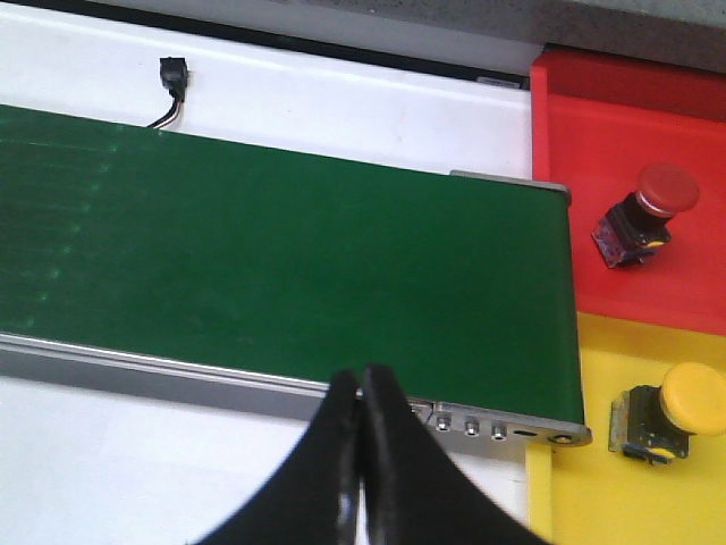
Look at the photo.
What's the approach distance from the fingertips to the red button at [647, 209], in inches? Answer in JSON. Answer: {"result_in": 10.0}
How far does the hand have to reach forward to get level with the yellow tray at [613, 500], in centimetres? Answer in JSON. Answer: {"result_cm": 16.0}
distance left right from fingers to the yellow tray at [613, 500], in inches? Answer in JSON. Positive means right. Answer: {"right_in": 5.6}
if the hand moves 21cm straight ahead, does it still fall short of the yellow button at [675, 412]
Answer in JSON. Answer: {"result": false}
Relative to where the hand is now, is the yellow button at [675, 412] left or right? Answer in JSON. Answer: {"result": "right"}
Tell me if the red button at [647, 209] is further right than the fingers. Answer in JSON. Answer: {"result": true}
